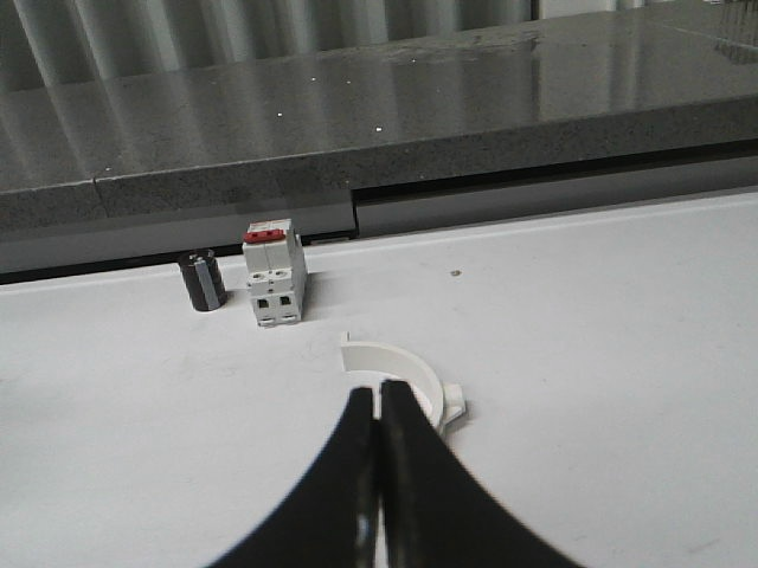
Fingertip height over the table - 6.7 inches.
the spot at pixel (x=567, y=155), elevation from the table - 2.5 inches.
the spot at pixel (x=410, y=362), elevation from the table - 0.6 inches.
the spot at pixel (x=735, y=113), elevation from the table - 3.2 inches.
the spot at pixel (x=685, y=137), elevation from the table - 2.6 inches.
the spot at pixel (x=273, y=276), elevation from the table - 1.6 inches.
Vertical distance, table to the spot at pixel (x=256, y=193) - 2.6 inches.
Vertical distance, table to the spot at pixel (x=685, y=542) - 0.0 inches.
